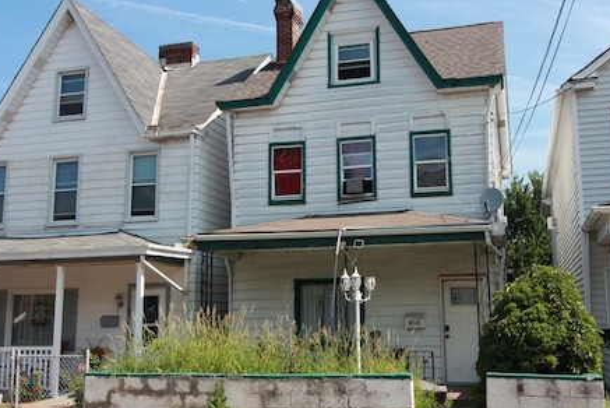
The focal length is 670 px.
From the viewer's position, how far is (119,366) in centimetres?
1076

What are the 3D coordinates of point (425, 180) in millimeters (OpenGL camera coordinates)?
(2660, 510, -14659)

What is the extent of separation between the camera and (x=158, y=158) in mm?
16664

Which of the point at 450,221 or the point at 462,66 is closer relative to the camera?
the point at 450,221

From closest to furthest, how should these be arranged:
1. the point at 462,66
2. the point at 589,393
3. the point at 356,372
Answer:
the point at 589,393, the point at 356,372, the point at 462,66

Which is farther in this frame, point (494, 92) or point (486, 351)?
point (494, 92)

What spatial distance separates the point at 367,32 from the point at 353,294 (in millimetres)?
6953

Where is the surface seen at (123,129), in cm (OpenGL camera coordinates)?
(-457, 188, -1707)

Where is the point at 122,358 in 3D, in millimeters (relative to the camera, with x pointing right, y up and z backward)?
(-2982, -2521, -11039)

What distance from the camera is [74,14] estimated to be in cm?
1769

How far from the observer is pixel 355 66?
51.0 feet

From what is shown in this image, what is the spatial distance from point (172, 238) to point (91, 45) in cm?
561

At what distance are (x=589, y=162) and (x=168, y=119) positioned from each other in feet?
33.4

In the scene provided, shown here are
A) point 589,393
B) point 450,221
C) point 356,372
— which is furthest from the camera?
point 450,221

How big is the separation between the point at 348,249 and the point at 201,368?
4735 mm

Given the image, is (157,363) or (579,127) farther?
(579,127)

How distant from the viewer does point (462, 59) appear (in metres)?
15.5

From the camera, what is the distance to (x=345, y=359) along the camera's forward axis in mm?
10173

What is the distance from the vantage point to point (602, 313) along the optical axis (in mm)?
13517

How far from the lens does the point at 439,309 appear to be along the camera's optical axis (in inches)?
553

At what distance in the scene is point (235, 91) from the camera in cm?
1696

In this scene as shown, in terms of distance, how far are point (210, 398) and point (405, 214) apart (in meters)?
6.03

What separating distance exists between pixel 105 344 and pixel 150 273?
6.74ft
